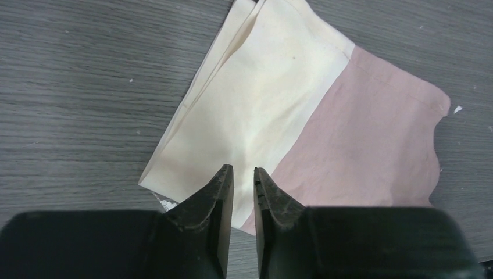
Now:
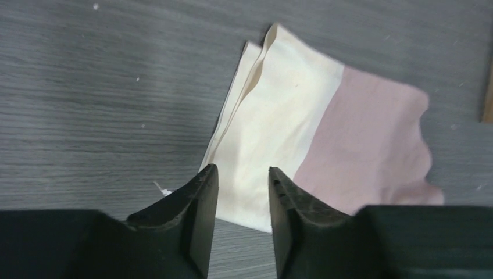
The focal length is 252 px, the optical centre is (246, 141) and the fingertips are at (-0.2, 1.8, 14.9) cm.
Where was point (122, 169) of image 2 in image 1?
[116, 179]
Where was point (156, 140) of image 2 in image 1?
[153, 148]
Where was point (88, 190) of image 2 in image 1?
[80, 202]
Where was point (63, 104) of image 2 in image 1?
[48, 110]
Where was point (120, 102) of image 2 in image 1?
[112, 107]
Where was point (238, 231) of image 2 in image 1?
[243, 243]
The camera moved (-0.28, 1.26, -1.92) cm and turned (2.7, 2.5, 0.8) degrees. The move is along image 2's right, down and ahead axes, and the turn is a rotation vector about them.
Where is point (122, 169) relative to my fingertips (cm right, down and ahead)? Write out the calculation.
In image 1: (116, 179)
Lens distortion: small
Corrected for the turn = (116, 179) rotated by (-2.7, -2.5, -0.8) degrees = (101, 194)
Shift in y = 194 − 169 = 25 px
Pixels from centre = 194 − 141 = 53 px
Depth = (focal length × move down − pixels from centre × move ahead) ÷ shift = (252 × 1.26 − 53 × (-1.92)) ÷ 25 = (317.52 − (-101.76)) ÷ 25 = 419.28 ÷ 25 = 16.8 cm
Right of the camera = (x − centre x) × depth ÷ focal length = (122 − 246) × 16.8 ÷ 252 = -8.3 cm
Down from the camera = (y − centre y) × depth ÷ focal length = (169 − 141) × 16.8 ÷ 252 = 1.9 cm
From the fingertips = (right, down, depth) − fingertips = (-8.3, 1.9, 16.8) − (-0.2, 1.8, 14.9) = (-8.1, 0.1, 1.9) cm
Would the fingertips close on that exact spot? no
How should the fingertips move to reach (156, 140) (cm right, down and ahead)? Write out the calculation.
In image 1: (153, 148)
Lens distortion: small
Corrected for the turn = (153, 148) rotated by (-2.7, -2.5, -0.8) degrees = (140, 162)
Shift in y = 162 − 140 = 22 px
Pixels from centre = 162 − 141 = 21 px
Depth = (focal length × move down − pixels from centre × move ahead) ÷ shift = (252 × 1.26 − 21 × (-1.92)) ÷ 22 = (317.52 − (-40.32)) ÷ 22 = 357.84 ÷ 22 = 16.3 cm
Right of the camera = (x − centre x) × depth ÷ focal length = (156 − 246) × 16.3 ÷ 252 = -5.8 cm
Down from the camera = (y − centre y) × depth ÷ focal length = (140 − 141) × 16.3 ÷ 252 = -0.1 cm
From the fingertips = (right, down, depth) − fingertips = (-5.8, -0.1, 16.3) − (-0.2, 1.8, 14.9) = (-5.6, -1.9, 1.4) cm
Would the fingertips close on that exact spot? no
